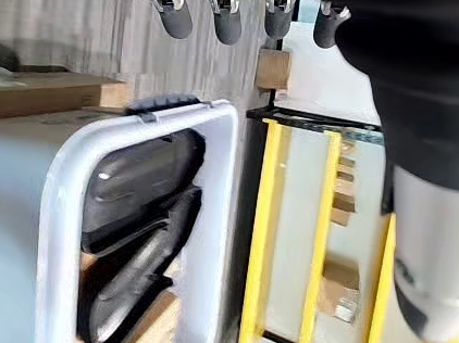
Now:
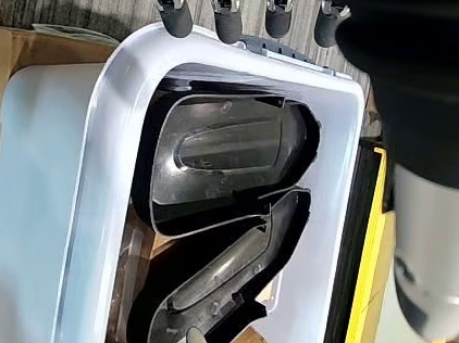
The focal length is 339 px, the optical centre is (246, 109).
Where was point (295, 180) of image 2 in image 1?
[188, 182]
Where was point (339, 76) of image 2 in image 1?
[216, 105]
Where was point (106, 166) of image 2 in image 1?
[59, 236]
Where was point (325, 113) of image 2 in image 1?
[208, 127]
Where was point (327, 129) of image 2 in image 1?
[211, 139]
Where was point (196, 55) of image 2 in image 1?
[110, 148]
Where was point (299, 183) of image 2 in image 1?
[192, 184]
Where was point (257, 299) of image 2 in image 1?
[165, 274]
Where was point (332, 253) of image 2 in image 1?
[220, 227]
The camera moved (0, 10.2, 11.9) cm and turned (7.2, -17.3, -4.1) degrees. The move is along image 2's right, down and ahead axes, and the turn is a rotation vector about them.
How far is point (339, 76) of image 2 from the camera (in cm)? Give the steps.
Match in image 1: (216, 105)
Lens distortion: small
Without the rotation = (216, 105) rotated by (-7.2, 17.3, 4.1) degrees = (319, 150)
Parallax in y = 150 - 76 = 74 px
Pixels from centre = 150 - 109 = 41 px
Depth = (focal length * move down - pixels from centre * move ahead) / parallax = (339 * 10.2 - 41 * 11.9) / 74 = (3457.8 - 487.9) / 74 = 2969.9 / 74 = 40.1 cm
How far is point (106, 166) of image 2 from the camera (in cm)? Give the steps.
Match in image 1: (59, 236)
Lens distortion: small
Without the rotation = (59, 236) rotated by (-7.2, 17.3, 4.1) degrees = (162, 260)
Parallax in y = 260 - 166 = 94 px
Pixels from centre = 260 - 109 = 151 px
Depth = (focal length * move down - pixels from centre * move ahead) / parallax = (339 * 10.2 - 151 * 11.9) / 94 = (3457.8 - 1796.9) / 94 = 1660.9 / 94 = 17.7 cm
